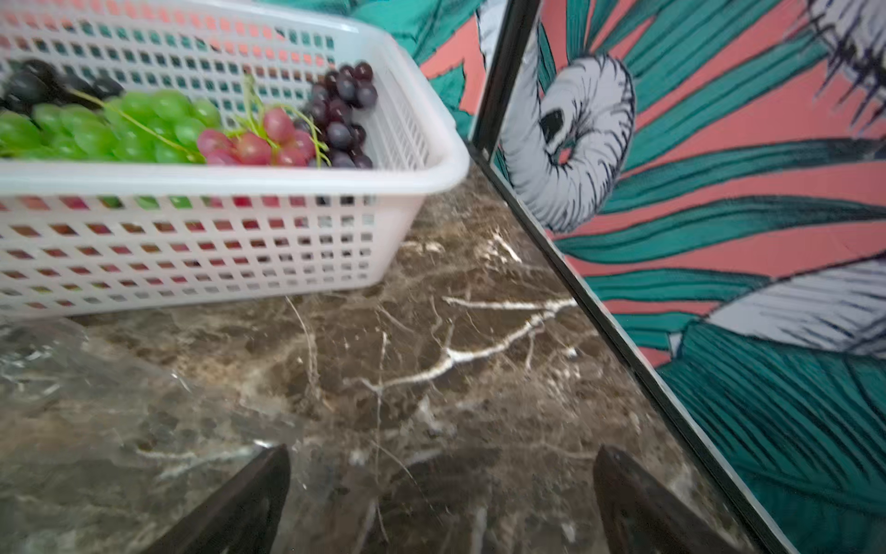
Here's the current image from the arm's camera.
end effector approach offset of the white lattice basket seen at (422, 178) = 82mm
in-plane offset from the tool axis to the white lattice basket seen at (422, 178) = 8mm to the left / 66mm up
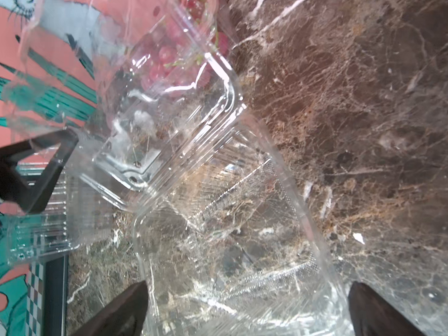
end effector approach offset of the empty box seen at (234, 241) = 96mm
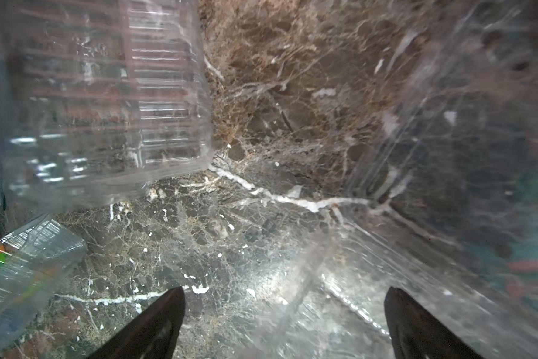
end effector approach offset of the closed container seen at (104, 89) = 185mm
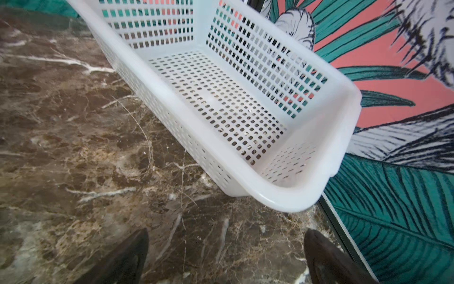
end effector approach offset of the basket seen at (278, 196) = 18mm
